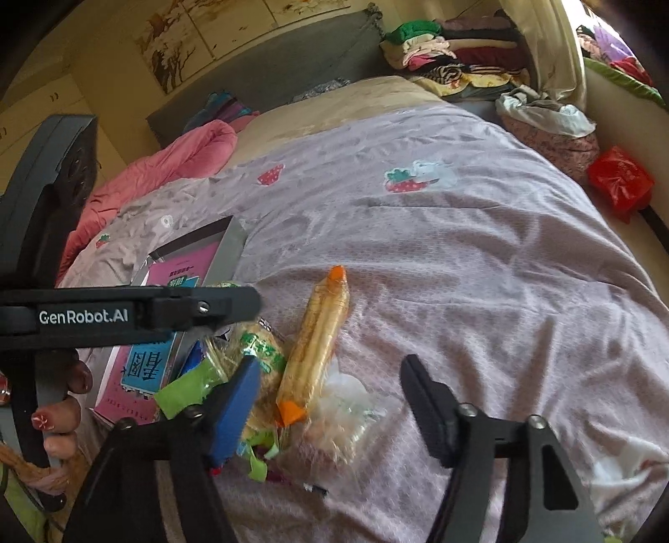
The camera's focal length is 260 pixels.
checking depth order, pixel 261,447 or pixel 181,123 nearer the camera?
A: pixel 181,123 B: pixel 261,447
B
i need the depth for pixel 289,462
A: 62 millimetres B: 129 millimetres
B
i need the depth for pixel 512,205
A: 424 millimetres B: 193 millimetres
B
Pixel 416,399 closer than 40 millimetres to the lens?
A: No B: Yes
A
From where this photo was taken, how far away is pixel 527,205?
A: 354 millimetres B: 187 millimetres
B
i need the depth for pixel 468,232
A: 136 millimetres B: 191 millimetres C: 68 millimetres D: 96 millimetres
B
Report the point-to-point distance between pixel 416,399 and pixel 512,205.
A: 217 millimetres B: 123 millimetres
A
